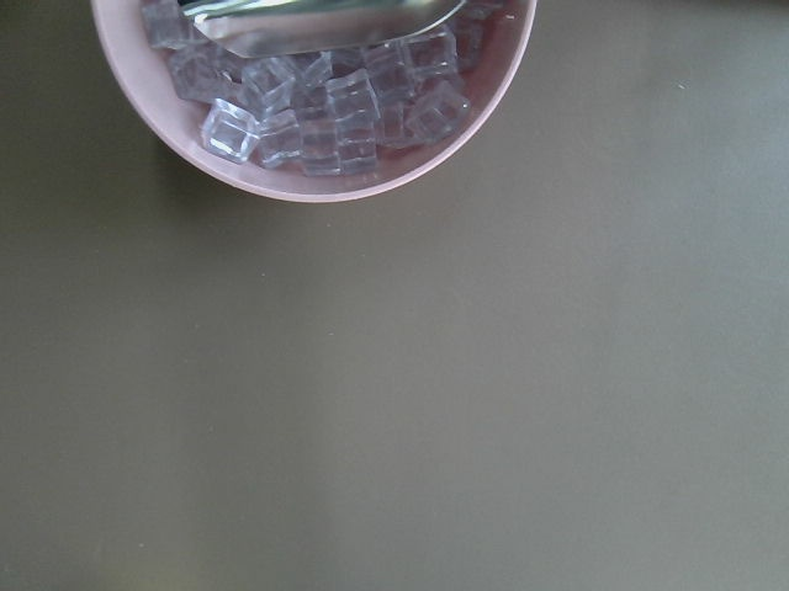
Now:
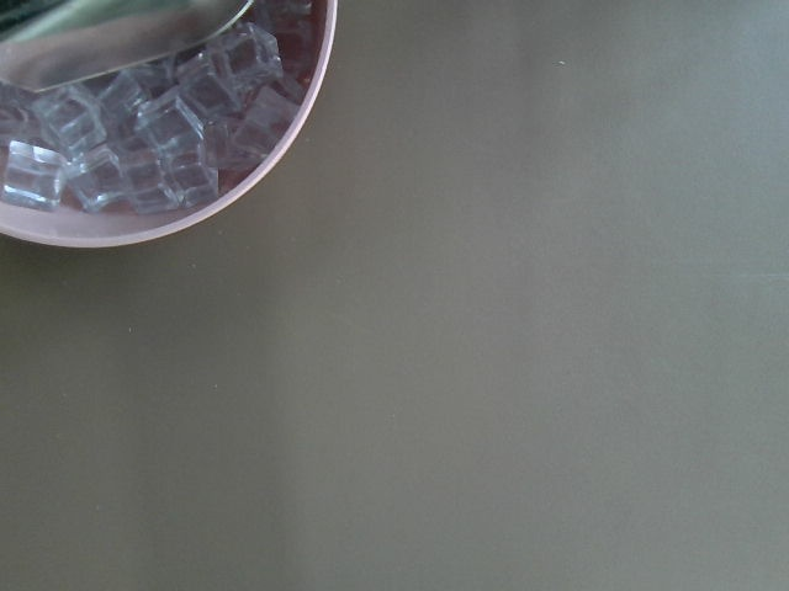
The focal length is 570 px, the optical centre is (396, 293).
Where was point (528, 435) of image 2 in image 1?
[598, 412]
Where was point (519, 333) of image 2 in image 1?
[605, 322]
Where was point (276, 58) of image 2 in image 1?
[455, 55]
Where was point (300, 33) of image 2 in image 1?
[472, 35]
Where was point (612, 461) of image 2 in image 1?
[667, 444]
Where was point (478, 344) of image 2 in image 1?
[568, 327]
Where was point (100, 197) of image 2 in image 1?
[277, 155]
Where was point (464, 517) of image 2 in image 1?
[531, 477]
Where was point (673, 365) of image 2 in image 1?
[735, 367]
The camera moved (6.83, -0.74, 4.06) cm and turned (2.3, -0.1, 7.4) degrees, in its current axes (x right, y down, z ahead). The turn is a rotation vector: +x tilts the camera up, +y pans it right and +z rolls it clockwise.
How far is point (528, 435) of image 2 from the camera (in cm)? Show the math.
In image 1: (598, 412)
Lens distortion: small
Without the rotation = (598, 412) rotated by (-2.3, 0.1, -7.4) degrees = (616, 409)
Shift in x = 616 − 528 = 88 px
Pixels from centre = 616 − 396 = 220 px
Depth = (focal length × move right − pixels from centre × move ahead) / shift = (570 × 6.83 − 220 × 4.06) / 88 = (3893.1 − 893.2) / 88 = 2999.9 / 88 = 34.1 cm
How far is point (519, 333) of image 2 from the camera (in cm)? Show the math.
In image 1: (605, 322)
Lens distortion: small
Without the rotation = (605, 322) rotated by (-2.3, 0.1, -7.4) degrees = (610, 318)
Shift in x = 610 − 519 = 91 px
Pixels from centre = 610 − 396 = 214 px
Depth = (focal length × move right − pixels from centre × move ahead) / shift = (570 × 6.83 − 214 × 4.06) / 91 = (3893.1 − 868.84) / 91 = 3024.26 / 91 = 33.2 cm
